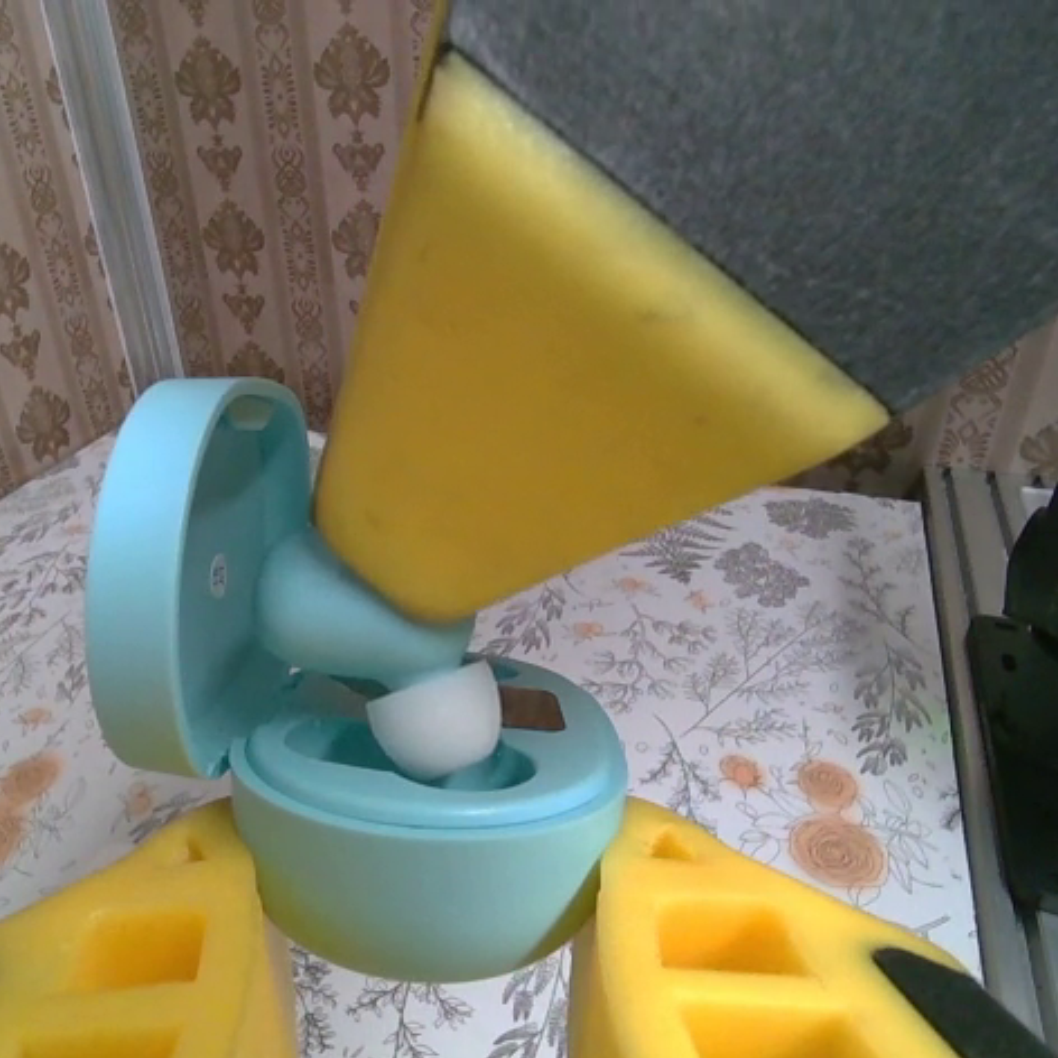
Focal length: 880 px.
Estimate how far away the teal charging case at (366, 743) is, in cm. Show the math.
Physical size ≈ 5.8 cm
Endpoints: (105, 478), (563, 943)
Size in pixels = √((563 - 105)² + (943 - 478)²) = 653 px
Distance = focal length · physical size / size in pixels = 880 · 5.8 / 653 = 7.8 cm
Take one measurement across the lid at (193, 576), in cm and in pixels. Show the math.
Physical size ≈ 3.7 cm
Endpoints: (169, 773), (219, 379)
Size in pixels = √((219 - 169)² + (773 - 379)²) = 397 px
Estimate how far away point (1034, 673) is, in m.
0.400
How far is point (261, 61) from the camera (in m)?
0.731
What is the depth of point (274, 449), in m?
0.088
